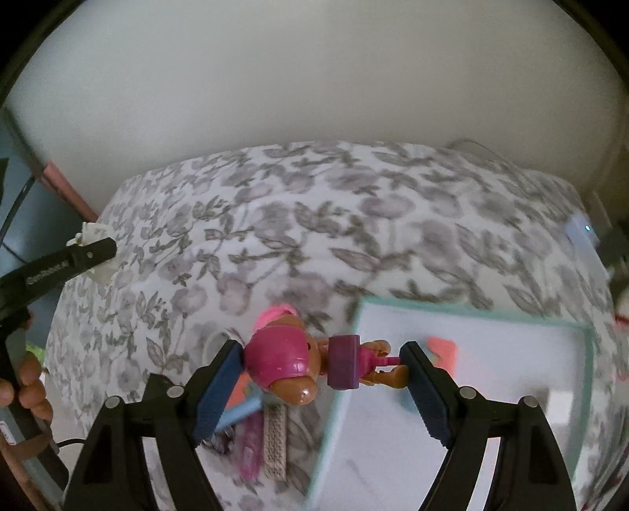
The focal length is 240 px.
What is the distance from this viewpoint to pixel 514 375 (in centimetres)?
17.2

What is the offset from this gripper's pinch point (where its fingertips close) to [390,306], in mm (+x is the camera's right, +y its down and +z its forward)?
(68, -9, 93)

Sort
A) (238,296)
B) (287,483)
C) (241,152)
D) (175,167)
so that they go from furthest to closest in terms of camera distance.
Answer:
1. (175,167)
2. (241,152)
3. (238,296)
4. (287,483)

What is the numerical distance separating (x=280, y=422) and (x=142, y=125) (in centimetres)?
76.3

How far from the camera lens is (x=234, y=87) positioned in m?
0.349

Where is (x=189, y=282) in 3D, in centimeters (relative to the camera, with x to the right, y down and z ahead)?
(-18.6, 0.7, 31.4)

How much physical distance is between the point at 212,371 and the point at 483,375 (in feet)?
0.770

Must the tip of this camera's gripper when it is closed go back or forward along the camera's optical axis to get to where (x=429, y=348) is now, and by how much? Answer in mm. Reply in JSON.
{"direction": "forward", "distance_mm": 64}

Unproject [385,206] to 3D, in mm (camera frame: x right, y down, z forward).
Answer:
(88, -92, 299)

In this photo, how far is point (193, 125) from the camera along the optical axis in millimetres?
437

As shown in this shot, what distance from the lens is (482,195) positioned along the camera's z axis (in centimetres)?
27.8

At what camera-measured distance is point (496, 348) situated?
0.624 feet

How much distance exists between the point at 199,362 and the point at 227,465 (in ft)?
0.423

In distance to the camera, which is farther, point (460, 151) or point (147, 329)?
point (460, 151)

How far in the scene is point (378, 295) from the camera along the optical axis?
248 millimetres

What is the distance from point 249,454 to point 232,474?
0.044 meters

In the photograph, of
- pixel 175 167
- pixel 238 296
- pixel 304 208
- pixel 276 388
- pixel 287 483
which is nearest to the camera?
pixel 276 388

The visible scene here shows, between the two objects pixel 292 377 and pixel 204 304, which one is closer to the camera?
pixel 292 377

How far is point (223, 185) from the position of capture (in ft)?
1.324

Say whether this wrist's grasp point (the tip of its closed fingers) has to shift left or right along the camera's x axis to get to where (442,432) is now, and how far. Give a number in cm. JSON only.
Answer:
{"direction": "right", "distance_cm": 3.7}

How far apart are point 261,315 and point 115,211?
662 mm

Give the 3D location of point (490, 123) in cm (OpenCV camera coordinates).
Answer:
(30.2, -27.1, 28.0)

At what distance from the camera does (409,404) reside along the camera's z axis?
0.626 feet

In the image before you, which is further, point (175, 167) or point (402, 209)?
point (175, 167)

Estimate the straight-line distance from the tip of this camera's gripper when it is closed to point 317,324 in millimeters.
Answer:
121

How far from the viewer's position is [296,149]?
40.4 centimetres

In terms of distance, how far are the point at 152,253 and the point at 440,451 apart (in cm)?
51.0
